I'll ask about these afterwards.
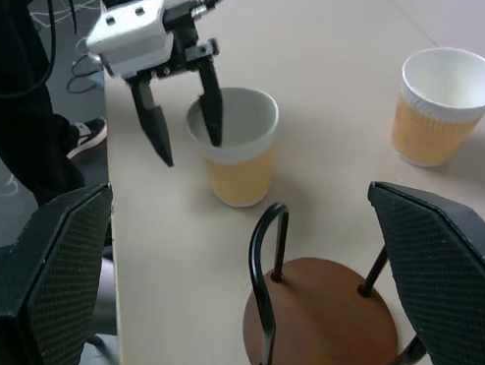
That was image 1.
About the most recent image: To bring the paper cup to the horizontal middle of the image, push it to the left.
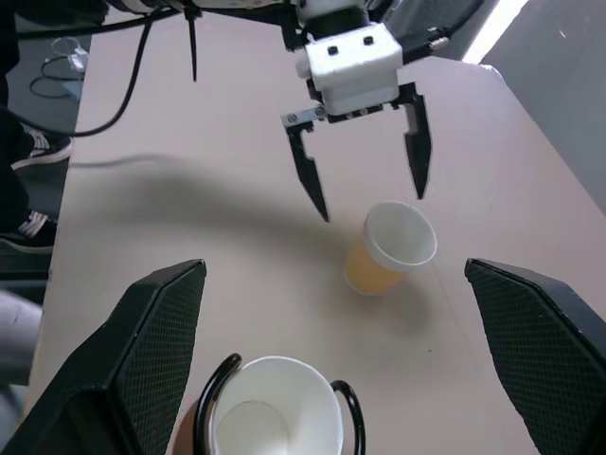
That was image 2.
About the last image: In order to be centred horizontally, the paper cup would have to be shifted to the left.
